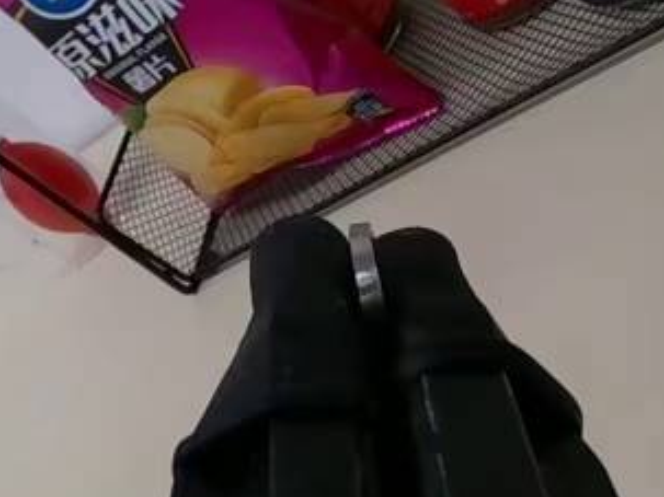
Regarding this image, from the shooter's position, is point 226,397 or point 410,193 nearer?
point 226,397

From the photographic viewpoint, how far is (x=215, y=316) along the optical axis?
1.372 feet

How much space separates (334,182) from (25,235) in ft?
0.882

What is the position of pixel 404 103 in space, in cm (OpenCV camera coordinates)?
(3.1, -6.3, 37.3)

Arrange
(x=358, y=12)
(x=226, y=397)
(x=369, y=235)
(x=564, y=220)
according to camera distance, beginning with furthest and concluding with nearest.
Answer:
(x=358, y=12)
(x=564, y=220)
(x=369, y=235)
(x=226, y=397)

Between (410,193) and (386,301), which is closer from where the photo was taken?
(386,301)

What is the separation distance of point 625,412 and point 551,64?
0.153 meters

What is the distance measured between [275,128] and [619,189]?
0.149 m

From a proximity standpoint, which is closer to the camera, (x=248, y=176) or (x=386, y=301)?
(x=386, y=301)

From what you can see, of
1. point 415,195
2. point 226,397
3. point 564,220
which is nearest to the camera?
point 226,397

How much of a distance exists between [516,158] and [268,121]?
0.105 metres

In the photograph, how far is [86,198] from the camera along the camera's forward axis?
55.6 cm

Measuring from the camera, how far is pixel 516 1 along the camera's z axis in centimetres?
35.9

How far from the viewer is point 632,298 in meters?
0.255

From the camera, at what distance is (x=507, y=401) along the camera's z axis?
0.070 meters

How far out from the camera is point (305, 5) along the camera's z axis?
35.5cm

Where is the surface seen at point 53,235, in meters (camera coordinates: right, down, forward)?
(-0.187, -0.009, 0.568)

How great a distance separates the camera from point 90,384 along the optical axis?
471 millimetres

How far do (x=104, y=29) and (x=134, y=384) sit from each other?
0.183 m

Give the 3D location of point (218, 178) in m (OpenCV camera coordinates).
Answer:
(-0.053, -0.033, 0.400)

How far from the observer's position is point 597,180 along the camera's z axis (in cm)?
29.1

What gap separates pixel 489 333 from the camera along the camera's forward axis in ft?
0.257
